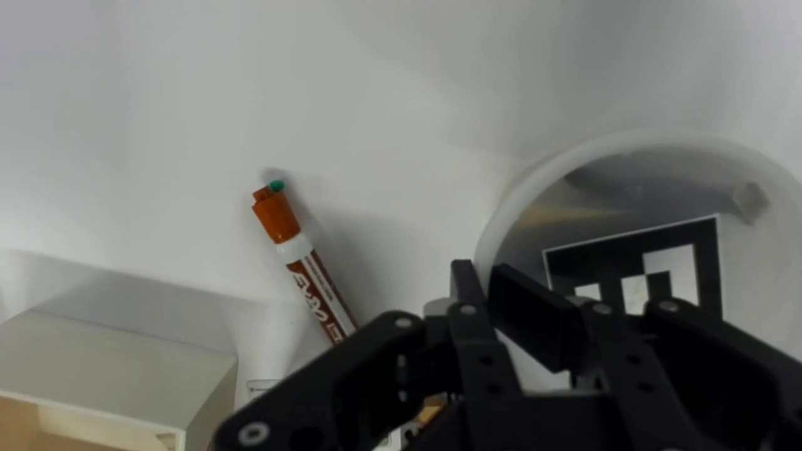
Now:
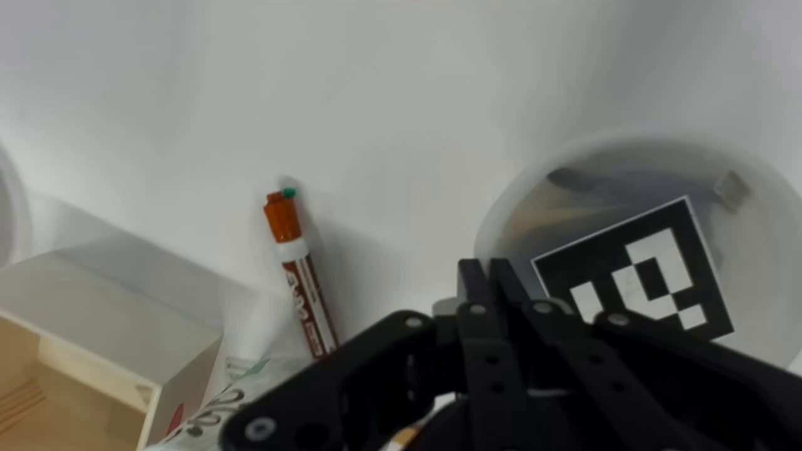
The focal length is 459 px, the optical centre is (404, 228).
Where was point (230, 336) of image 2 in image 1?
[247, 357]
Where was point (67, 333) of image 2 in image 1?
[64, 395]
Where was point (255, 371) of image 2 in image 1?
hidden
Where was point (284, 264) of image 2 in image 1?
[289, 266]
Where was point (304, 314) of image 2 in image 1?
[323, 316]
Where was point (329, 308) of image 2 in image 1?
[348, 304]
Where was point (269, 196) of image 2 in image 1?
[256, 194]
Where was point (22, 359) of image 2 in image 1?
[23, 433]
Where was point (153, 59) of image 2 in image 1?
[89, 67]
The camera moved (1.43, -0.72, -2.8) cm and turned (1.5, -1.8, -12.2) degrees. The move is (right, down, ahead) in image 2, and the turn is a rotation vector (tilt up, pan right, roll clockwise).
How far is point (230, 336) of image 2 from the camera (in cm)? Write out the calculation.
Match in image 1: (247, 357)
Lens distortion: small
Corrected for the turn = (247, 357) rotated by (-1.5, 1.8, 12.2) degrees = (237, 334)
Shift in x = 237 - 230 = 7 px, too small to triangulate
Depth: about 31.2 cm
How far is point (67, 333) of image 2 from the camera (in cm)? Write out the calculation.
Match in image 1: (64, 395)
Lens distortion: small
Corrected for the turn = (64, 395) rotated by (-1.5, 1.8, 12.2) degrees = (55, 331)
Shift in x = 55 - 67 = -12 px
Pixels from centre = 55 - 404 = -349 px
Depth = (focal length * move right - pixels from centre * move ahead) / shift = (459 * 1.43 - (-349) * (-2.8)) / (-12) = (656.37 - 977.2) / (-12) = -320.83 / (-12) = 26.7 cm
